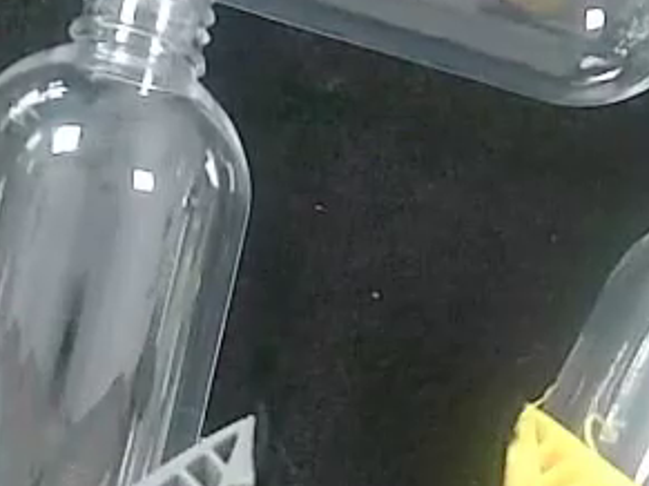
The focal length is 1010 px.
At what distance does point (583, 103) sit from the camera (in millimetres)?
161

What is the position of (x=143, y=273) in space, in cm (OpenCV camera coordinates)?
(-2.4, 0.4, 13.8)

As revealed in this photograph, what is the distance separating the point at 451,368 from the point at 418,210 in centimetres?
2.8

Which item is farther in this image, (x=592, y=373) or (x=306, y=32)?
(x=306, y=32)

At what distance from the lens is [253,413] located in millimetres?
169

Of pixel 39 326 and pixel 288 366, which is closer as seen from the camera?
pixel 39 326

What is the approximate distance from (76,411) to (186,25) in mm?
55

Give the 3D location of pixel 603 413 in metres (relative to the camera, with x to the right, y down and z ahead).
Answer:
(0.040, 0.025, 0.143)

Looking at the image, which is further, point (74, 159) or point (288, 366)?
point (288, 366)

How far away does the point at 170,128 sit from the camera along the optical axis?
0.460ft

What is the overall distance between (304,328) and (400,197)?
0.093 feet

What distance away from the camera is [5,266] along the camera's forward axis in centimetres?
13.8

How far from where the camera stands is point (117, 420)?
137 mm

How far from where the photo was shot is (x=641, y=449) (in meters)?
0.140

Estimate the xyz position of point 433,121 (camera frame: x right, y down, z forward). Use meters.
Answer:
(0.019, -0.021, 0.179)

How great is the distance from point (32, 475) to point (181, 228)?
38 mm

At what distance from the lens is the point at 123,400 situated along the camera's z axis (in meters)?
0.137

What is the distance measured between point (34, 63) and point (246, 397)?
0.205 ft

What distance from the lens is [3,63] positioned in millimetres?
173

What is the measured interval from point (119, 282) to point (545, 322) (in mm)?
77

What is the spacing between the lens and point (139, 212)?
13.8cm
